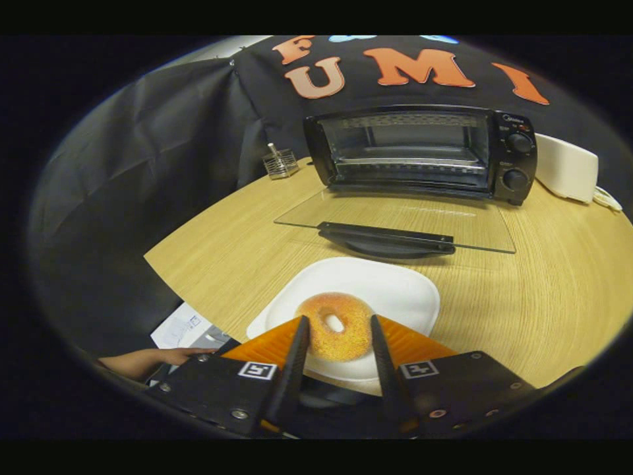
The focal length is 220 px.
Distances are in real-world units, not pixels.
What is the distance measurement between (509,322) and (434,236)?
0.423 ft

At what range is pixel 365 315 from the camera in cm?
14.2

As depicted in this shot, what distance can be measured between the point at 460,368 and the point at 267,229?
39.5cm

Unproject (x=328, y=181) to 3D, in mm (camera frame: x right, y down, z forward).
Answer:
(23, -129, 423)

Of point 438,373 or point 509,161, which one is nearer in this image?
point 438,373

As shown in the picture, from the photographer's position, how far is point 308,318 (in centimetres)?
14.4

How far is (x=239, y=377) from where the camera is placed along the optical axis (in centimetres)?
6.4

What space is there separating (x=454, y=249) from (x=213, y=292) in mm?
329

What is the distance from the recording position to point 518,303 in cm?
12.9

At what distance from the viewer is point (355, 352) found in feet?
0.398

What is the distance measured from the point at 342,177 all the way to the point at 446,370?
409 mm

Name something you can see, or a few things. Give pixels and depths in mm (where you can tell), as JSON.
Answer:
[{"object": "round wooden table", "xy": [572, 283]}, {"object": "black handle", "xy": [384, 236], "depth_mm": 223}, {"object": "small wire holder", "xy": [280, 162]}, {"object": "black toaster oven", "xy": [421, 152]}, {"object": "white plate", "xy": [401, 293], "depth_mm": 193}, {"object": "white appliance", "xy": [565, 168]}]

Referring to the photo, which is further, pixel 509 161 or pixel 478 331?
pixel 509 161

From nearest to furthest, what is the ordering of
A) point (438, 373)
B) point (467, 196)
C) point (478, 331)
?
point (438, 373) < point (478, 331) < point (467, 196)

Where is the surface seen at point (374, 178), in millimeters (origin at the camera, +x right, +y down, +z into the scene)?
(104, -125, 371)

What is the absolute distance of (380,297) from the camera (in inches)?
7.78

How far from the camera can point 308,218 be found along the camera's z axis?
39.1 centimetres

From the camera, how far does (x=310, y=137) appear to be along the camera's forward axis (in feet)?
1.183
